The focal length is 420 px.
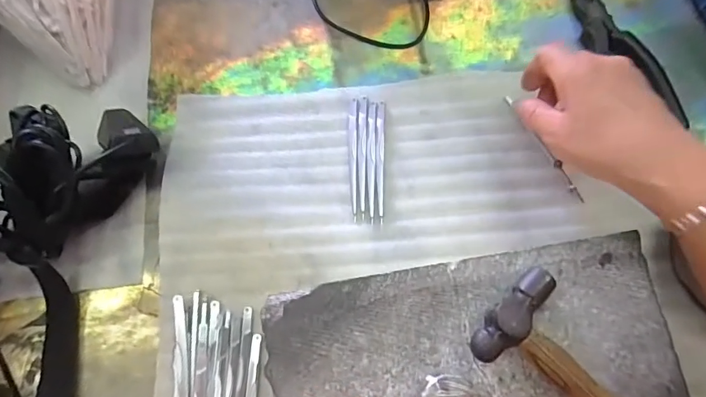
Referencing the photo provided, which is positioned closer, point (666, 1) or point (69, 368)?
point (69, 368)

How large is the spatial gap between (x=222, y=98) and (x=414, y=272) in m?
0.229

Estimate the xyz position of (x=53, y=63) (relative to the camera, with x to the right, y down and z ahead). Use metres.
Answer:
(-0.249, -0.112, 0.352)

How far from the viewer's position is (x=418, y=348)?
0.255 m

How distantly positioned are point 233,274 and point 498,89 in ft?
0.895

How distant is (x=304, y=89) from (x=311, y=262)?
0.155m

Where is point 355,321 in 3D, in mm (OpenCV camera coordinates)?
(2, 76, 260)

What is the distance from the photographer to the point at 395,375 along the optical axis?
0.825 feet

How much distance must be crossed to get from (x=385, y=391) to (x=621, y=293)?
161mm

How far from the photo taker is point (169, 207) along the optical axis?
0.325 metres

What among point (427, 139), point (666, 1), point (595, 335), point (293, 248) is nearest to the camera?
point (595, 335)

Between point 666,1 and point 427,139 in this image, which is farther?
point 666,1

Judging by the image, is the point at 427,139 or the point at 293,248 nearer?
the point at 293,248

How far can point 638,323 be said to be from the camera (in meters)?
0.262

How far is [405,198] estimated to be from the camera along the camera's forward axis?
0.343 meters

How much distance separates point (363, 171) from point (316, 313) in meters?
0.130

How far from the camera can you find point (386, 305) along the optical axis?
26.3 cm

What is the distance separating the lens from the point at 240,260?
0.319 metres

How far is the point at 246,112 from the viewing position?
1.207 ft

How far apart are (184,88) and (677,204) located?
375mm

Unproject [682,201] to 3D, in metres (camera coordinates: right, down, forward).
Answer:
(0.182, 0.002, 0.233)

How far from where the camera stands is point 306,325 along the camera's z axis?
0.259 m

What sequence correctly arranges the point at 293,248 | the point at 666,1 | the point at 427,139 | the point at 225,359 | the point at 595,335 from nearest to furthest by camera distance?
1. the point at 595,335
2. the point at 225,359
3. the point at 293,248
4. the point at 427,139
5. the point at 666,1
